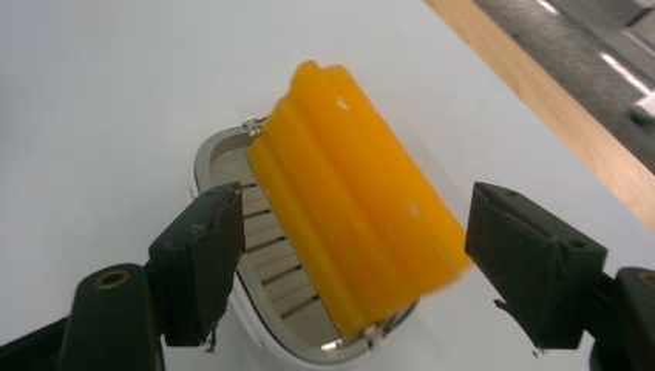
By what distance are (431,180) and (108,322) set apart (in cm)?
20.1

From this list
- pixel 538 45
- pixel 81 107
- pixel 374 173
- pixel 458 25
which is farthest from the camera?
pixel 538 45

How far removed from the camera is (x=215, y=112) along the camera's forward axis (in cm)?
23.5

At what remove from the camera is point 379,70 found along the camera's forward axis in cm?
25.5

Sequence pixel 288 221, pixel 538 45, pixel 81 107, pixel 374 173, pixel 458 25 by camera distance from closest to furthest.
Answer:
pixel 374 173
pixel 288 221
pixel 81 107
pixel 458 25
pixel 538 45

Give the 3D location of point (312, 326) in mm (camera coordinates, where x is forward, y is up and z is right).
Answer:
(150, -63, -6)

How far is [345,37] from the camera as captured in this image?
0.869ft

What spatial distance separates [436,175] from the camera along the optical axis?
225 millimetres

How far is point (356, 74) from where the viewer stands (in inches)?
9.91

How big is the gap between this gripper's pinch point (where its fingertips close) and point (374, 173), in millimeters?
25

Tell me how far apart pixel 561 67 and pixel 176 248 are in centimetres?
132.3

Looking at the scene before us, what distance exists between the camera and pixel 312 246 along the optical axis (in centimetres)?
15.2

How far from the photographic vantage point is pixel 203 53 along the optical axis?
253 millimetres

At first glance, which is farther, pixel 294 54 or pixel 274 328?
pixel 294 54

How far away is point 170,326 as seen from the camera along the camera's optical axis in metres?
0.068

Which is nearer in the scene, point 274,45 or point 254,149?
point 254,149

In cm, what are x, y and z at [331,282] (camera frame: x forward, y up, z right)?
(14.8, -4.3, 0.2)

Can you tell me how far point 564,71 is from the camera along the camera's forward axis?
105.7 cm

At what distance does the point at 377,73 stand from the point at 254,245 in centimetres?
16.4

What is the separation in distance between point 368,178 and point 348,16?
19.5 centimetres

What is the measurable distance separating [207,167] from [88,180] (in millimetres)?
103

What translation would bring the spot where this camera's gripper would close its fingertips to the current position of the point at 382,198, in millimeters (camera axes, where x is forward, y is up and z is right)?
(19, 1, 13)

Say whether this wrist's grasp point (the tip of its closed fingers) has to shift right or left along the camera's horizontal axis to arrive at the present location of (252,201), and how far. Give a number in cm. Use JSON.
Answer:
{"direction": "left", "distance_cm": 4.6}

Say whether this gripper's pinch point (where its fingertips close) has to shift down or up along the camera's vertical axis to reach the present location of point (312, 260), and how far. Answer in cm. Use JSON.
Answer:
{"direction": "down", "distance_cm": 2.7}

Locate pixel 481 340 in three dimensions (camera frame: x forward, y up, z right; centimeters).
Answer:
(18.8, -8.8, 8.7)

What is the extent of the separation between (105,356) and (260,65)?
234 mm

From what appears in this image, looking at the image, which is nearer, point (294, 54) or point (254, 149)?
point (254, 149)
